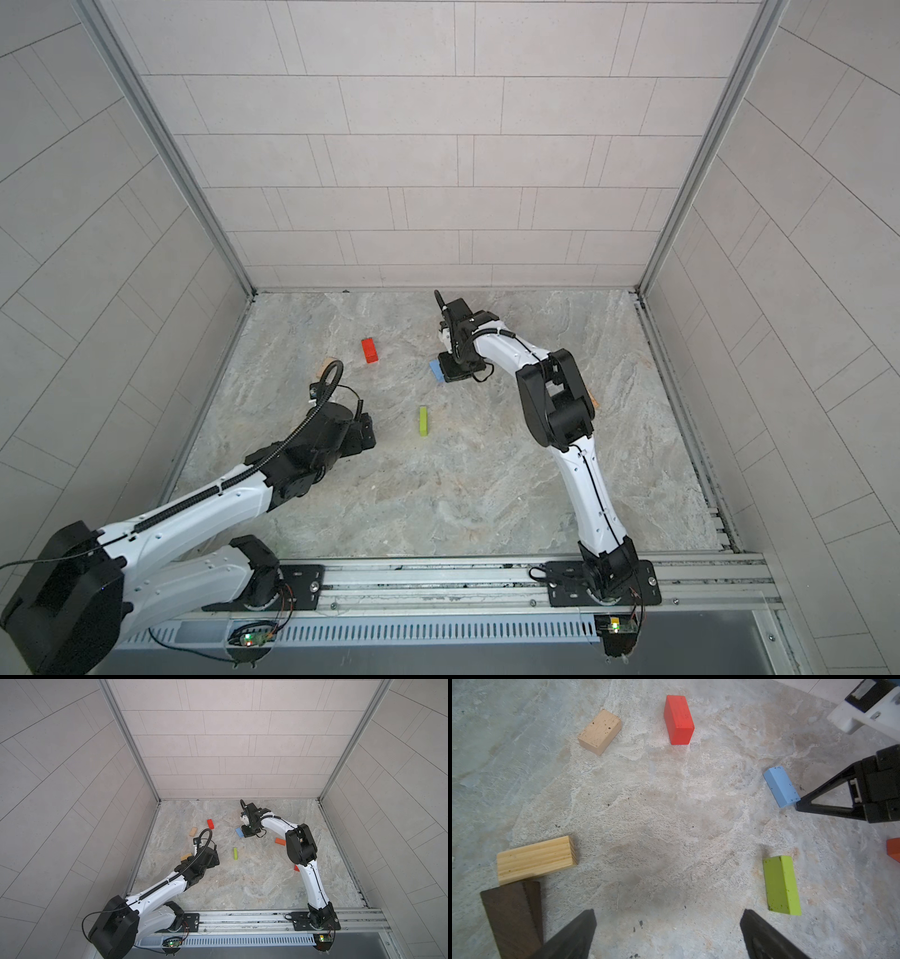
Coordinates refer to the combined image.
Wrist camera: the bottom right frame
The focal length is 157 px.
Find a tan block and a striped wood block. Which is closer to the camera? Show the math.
Tan block: pixel (599, 731), depth ≈ 20.8 cm
Striped wood block: pixel (534, 859), depth ≈ 14.9 cm
Comparison: 14.9 < 20.8
Closer: striped wood block
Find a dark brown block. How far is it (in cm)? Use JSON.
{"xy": [509, 920], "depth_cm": 13.1}
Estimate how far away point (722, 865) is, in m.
0.201
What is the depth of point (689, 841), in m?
0.202
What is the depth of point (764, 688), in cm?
34.6
